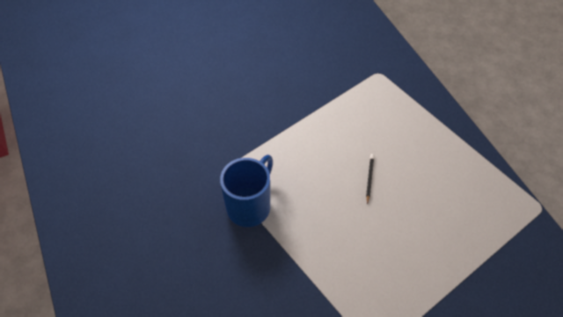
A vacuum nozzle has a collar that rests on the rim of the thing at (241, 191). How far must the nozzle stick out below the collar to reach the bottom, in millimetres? about 84 mm
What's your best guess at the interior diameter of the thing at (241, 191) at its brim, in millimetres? about 69 mm
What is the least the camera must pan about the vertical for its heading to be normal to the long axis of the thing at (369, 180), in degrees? about 80 degrees
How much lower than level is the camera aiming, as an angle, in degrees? about 55 degrees
